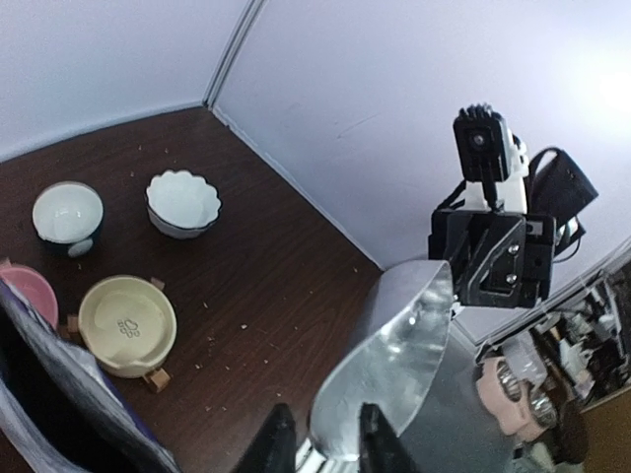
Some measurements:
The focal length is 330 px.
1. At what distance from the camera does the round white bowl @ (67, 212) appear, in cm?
~40.0 cm
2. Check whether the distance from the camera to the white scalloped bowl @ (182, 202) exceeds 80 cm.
no
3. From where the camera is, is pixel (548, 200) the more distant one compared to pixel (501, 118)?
yes
